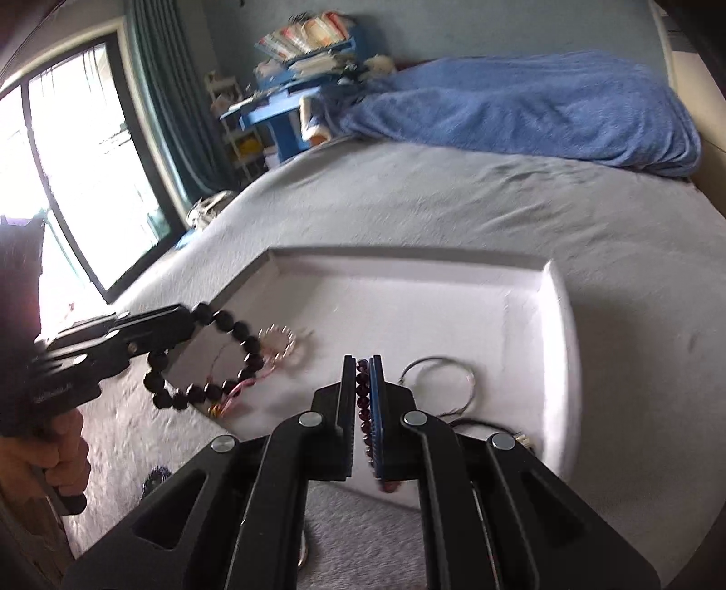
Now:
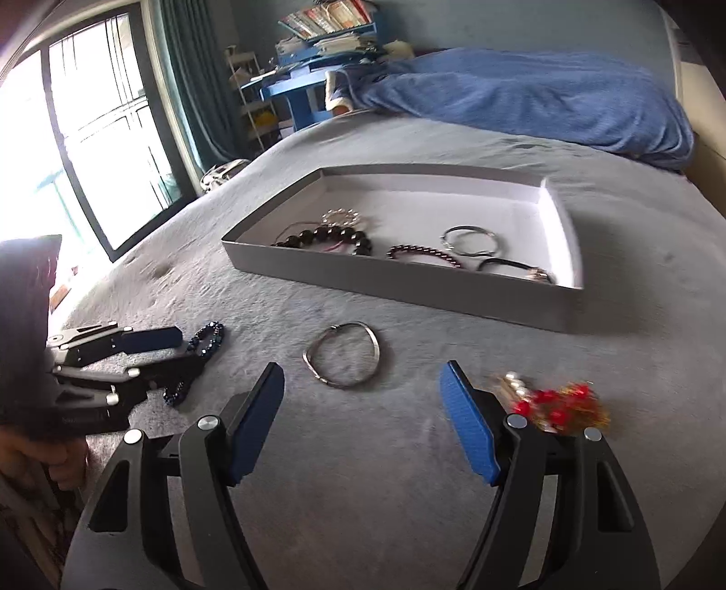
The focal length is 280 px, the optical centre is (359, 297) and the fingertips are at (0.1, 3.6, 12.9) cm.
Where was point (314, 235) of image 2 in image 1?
[242, 373]
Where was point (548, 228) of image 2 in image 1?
[547, 340]
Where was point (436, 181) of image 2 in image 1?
[404, 268]
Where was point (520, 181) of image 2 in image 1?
[516, 264]
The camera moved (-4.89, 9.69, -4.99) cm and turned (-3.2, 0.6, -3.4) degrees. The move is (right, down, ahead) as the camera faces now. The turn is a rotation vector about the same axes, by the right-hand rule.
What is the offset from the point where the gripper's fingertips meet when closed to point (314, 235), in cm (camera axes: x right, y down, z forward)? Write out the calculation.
In image 1: (242, 373)
Lens distortion: small
Corrected for the turn = (242, 373) rotated by (3.2, -0.6, 3.4) degrees = (236, 350)
Parallax in y = 350 − 235 = 115 px
Pixels from centre = 350 − 297 = 53 px
Depth = (focal length × move down − pixels from centre × move ahead) / parallax = (280 × 9.69 − 53 × (-4.99)) / 115 = (2713.2 − (-264.47)) / 115 = 2977.67 / 115 = 25.9 cm
Right of the camera ≈ -4.2 cm
Down from the camera ≈ -5.9 cm
Offset = (right, down, depth) − fingertips = (-4.2, -5.9, 25.9) − (0.1, 3.6, 12.9) = (-4.3, -9.5, 13.0) cm
Is that point where the fingertips would close? no
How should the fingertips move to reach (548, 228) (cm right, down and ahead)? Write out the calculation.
In image 1: (547, 340)
Lens distortion: too large to triangulate
Depth by eye ≈ 21.4 cm
Right of the camera ≈ 17.9 cm
Down from the camera ≈ -6.6 cm
Offset = (right, down, depth) − fingertips = (17.9, -6.6, 21.4) − (0.1, 3.6, 12.9) = (17.8, -10.2, 8.5) cm
Is that point where the fingertips would close? no
